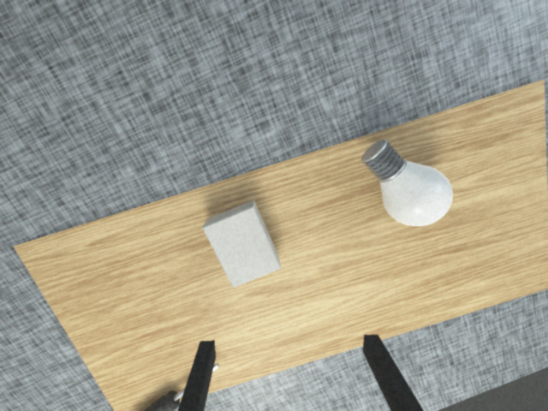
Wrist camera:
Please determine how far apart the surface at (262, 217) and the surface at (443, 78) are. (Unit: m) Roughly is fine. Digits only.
0.21
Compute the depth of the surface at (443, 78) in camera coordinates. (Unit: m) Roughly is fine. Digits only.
0.23
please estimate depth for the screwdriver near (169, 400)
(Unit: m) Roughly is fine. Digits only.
0.27
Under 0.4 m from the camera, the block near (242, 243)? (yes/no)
yes
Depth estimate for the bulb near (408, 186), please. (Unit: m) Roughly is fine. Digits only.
0.20
